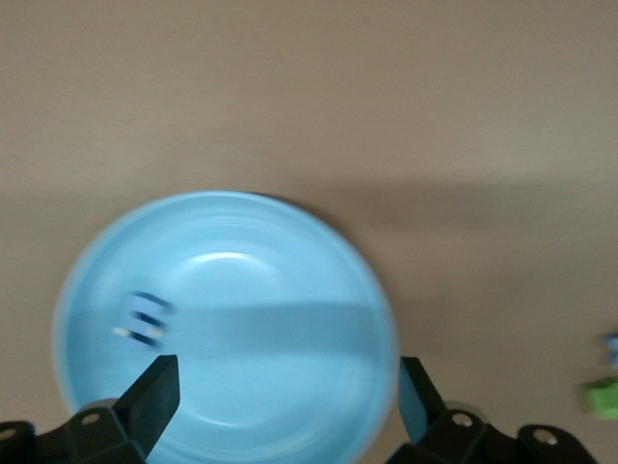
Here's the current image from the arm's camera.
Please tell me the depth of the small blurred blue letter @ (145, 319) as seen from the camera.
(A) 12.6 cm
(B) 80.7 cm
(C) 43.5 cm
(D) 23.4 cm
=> (D)
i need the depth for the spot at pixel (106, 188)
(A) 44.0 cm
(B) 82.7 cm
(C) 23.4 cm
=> (C)
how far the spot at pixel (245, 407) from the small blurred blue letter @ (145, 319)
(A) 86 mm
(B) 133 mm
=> (A)
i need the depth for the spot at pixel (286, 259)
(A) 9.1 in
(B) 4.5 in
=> (A)
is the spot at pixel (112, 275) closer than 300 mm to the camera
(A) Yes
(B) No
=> (A)
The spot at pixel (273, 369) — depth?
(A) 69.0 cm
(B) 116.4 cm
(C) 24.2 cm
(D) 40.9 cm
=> (C)
